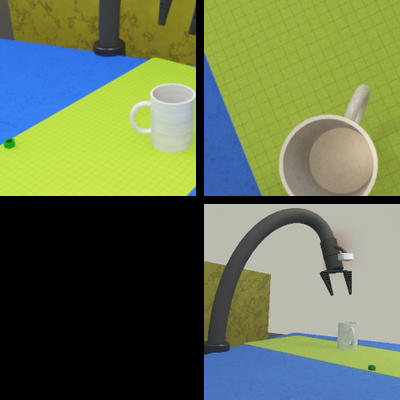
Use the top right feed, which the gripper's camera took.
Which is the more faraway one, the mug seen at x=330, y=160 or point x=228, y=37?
Point x=228, y=37, by depth.
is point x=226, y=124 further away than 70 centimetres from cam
No
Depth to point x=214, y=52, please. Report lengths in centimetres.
About 37.0 centimetres from the camera.
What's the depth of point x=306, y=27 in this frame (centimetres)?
34.9 centimetres from the camera.
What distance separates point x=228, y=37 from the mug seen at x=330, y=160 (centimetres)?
My estimate is 18.3 centimetres.
